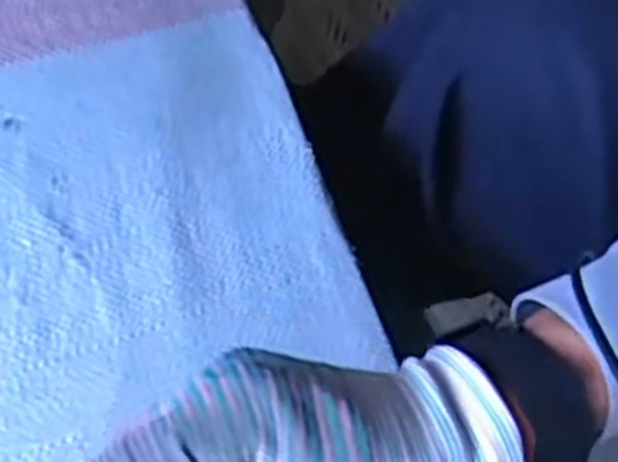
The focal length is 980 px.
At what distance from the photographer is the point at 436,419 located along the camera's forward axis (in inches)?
12.34

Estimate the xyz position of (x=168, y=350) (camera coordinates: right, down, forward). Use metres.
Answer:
(-0.063, 0.053, 0.434)

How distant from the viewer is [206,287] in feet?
1.49

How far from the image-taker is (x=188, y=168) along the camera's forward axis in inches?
19.28

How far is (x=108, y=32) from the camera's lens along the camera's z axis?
533mm

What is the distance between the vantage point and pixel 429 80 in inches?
19.68

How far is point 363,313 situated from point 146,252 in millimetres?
106

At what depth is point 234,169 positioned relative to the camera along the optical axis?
493 mm

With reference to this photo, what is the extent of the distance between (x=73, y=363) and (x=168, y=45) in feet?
0.63

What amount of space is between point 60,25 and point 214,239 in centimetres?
15.9

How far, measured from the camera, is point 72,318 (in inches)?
17.25

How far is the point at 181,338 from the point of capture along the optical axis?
0.44 metres

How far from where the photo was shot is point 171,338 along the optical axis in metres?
0.44

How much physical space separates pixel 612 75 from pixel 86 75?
0.26 metres

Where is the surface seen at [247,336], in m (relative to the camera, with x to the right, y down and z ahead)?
(-0.028, 0.048, 0.442)

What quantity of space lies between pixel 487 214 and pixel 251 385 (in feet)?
0.81

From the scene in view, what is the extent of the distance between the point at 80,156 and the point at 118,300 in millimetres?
84

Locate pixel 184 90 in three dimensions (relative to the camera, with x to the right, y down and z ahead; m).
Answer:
(-0.065, -0.073, 0.515)
